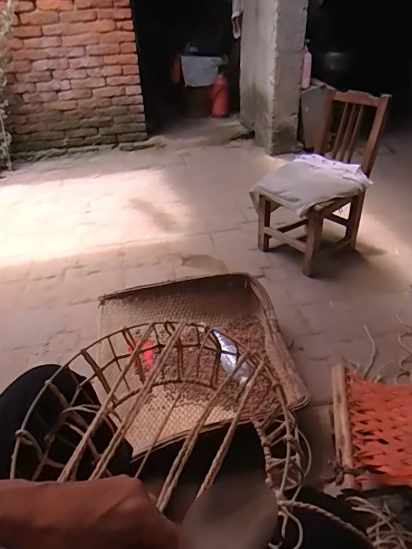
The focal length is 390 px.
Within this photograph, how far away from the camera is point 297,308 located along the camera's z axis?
1.389 meters

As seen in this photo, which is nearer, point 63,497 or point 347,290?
point 63,497

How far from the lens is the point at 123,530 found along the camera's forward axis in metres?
0.280

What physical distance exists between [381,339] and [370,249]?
0.580m

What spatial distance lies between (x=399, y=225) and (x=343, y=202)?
58.6cm

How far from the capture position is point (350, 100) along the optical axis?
153.9 cm

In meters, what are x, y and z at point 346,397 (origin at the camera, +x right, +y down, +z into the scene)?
(0.303, 0.266, 0.833)

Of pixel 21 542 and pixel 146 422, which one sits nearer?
pixel 21 542

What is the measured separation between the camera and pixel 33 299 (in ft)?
4.960

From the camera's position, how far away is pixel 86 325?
1.356 metres

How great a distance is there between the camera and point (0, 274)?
1.663 meters

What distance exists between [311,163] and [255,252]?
17.57 inches

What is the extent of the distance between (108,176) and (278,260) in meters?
1.567

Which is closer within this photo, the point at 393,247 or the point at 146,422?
the point at 146,422

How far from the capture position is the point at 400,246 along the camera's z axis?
5.629ft

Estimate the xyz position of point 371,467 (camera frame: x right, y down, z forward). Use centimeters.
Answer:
(30.5, 35.7, 71.2)

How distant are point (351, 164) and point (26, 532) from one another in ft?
5.206

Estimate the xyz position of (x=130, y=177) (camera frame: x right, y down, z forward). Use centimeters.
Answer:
(-53.6, -68.6, 272.6)

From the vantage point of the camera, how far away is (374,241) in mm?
1733

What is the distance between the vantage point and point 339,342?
1238mm

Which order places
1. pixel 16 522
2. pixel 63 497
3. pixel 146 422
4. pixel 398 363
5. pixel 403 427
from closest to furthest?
pixel 16 522, pixel 63 497, pixel 403 427, pixel 146 422, pixel 398 363

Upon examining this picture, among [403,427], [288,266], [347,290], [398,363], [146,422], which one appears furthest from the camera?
[288,266]

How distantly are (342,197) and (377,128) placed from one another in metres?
0.302
